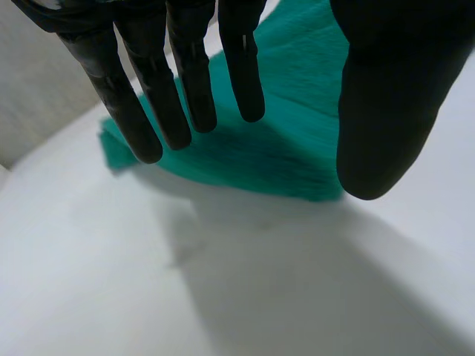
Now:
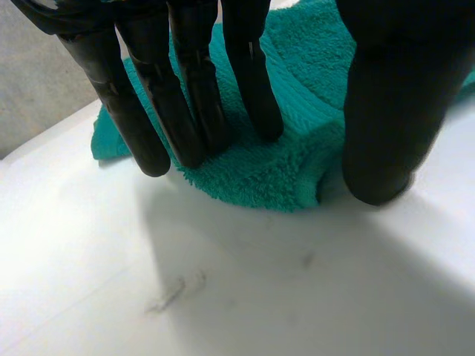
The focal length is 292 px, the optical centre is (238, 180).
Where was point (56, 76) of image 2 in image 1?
[54, 90]
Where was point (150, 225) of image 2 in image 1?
[162, 216]
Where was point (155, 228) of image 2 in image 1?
[167, 218]
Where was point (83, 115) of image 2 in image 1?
[83, 125]
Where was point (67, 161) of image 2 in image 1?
[79, 170]
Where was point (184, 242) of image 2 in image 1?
[189, 226]
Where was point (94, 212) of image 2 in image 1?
[115, 211]
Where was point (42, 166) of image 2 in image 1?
[56, 175]
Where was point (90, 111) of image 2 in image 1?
[89, 121]
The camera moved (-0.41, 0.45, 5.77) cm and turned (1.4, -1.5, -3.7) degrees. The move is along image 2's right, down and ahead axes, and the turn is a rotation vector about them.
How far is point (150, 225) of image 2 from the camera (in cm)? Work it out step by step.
Same point in image 1: (162, 216)
Lens distortion: small
Without the rotation = (162, 216) rotated by (-1.4, 1.5, 3.7) degrees = (168, 218)
Disparity in x = 168 - 150 = 18 px
Pixels from centre = 168 - 238 = -70 px
Depth = (focal length · move right - pixels from centre · move ahead) / disparity = (292 · (-0.41) - (-70) · 5.77) / 18 = (-119.72 - (-403.9)) / 18 = 284.18 / 18 = 15.8 cm
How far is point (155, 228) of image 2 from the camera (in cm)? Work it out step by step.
Same point in image 1: (167, 218)
Lens distortion: small
Without the rotation = (167, 218) rotated by (-1.4, 1.5, 3.7) degrees = (172, 221)
Disparity in x = 172 - 155 = 17 px
Pixels from centre = 172 - 238 = -66 px
Depth = (focal length · move right - pixels from centre · move ahead) / disparity = (292 · (-0.41) - (-66) · 5.77) / 17 = (-119.72 - (-380.82)) / 17 = 261.1 / 17 = 15.4 cm
